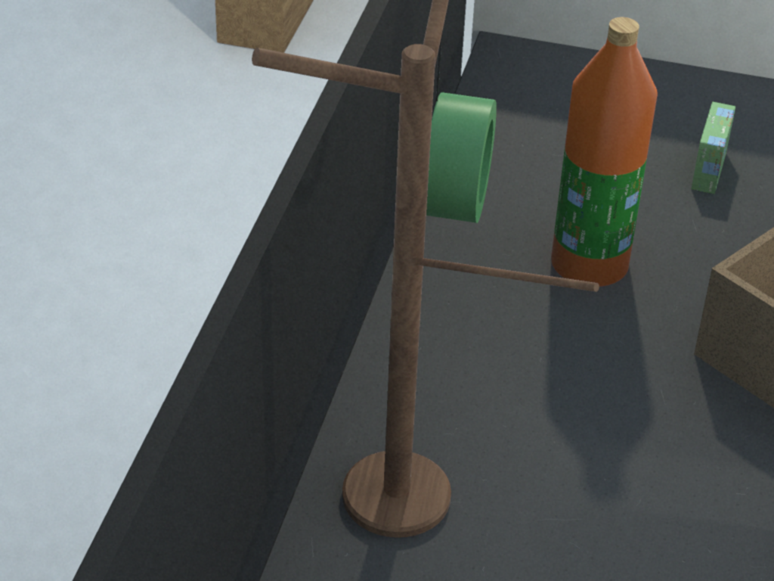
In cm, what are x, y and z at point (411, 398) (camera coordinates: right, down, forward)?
(2.2, 9.7, 149.1)

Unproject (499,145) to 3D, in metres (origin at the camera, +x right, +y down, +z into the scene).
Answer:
(0.138, -0.178, 2.030)

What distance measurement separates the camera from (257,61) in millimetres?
1208

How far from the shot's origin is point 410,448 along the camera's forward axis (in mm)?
1536

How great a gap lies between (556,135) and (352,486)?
0.647 m

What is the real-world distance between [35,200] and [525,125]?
5.238ft

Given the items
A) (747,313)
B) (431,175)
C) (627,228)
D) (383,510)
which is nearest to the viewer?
(431,175)

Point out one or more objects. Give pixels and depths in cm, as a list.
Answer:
- bottle [604,160]: 172.2 cm

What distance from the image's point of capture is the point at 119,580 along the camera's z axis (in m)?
1.173

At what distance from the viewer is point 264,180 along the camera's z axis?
3461mm

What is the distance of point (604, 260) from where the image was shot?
1.812 metres

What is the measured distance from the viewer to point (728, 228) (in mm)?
1921

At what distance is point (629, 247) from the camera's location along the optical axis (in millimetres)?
1823

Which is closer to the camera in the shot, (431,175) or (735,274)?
(431,175)

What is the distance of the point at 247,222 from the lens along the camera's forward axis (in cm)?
335.5

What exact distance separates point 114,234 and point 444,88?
1.305 metres

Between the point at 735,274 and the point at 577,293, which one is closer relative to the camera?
the point at 735,274

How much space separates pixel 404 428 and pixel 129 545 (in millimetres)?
392
